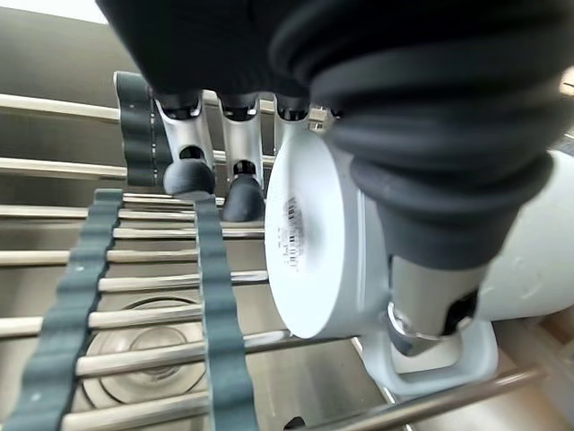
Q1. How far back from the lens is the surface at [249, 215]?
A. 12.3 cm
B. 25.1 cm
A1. A. 12.3 cm

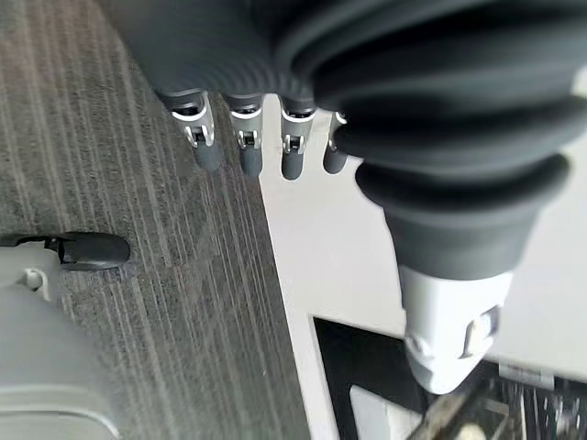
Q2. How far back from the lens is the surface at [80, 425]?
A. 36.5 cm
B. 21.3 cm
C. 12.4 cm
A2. C. 12.4 cm

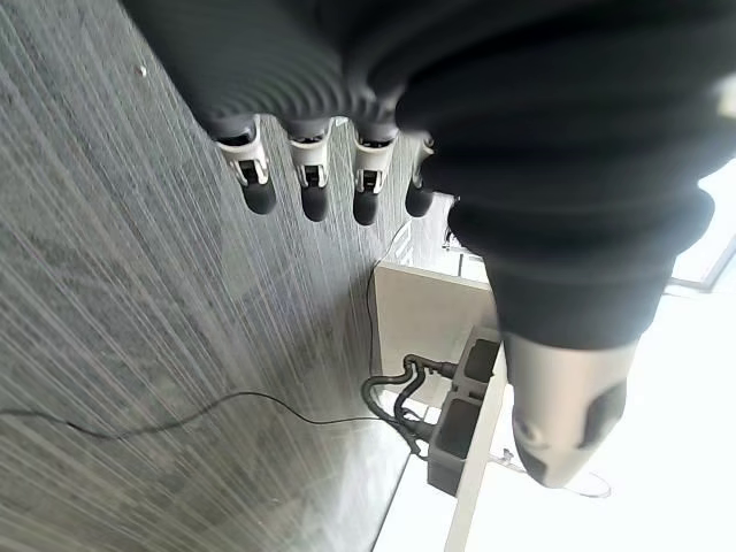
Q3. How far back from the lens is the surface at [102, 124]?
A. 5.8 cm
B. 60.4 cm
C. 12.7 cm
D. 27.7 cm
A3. B. 60.4 cm

